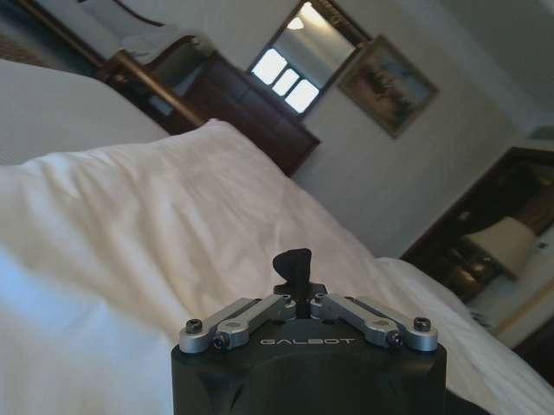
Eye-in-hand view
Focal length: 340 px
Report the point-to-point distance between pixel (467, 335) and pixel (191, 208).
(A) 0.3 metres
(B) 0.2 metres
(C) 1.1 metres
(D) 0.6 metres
C
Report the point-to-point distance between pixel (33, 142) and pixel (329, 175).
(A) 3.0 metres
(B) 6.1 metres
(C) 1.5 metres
A
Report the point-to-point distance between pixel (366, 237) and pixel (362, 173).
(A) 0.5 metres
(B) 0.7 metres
B
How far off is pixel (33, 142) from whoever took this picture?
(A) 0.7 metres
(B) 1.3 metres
A
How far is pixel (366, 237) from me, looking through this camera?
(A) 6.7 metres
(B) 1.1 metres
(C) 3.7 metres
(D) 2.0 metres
C
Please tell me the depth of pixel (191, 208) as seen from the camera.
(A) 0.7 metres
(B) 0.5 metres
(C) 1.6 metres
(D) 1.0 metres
B
